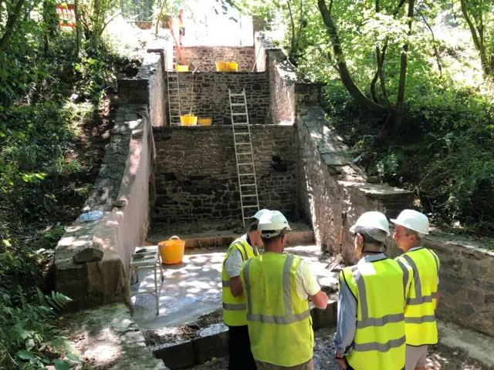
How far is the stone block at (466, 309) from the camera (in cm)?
410.2
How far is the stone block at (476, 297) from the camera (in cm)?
397.5
